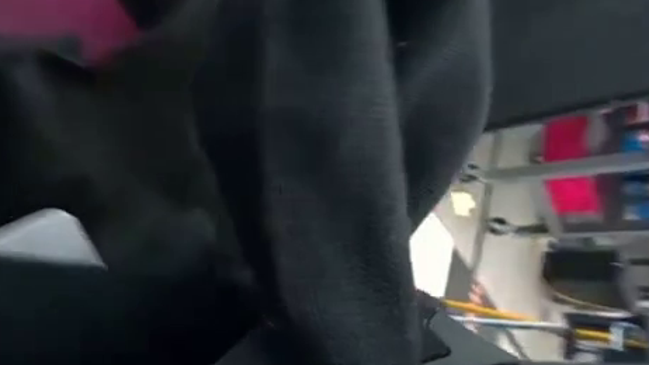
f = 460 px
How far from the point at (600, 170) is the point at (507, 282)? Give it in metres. 1.12 m
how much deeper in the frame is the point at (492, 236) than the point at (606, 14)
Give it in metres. 1.91 m
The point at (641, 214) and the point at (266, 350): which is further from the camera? the point at (641, 214)
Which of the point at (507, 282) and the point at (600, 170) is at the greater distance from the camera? the point at (507, 282)
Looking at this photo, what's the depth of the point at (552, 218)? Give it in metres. 2.87 m
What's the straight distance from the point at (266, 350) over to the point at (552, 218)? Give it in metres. 3.15 m
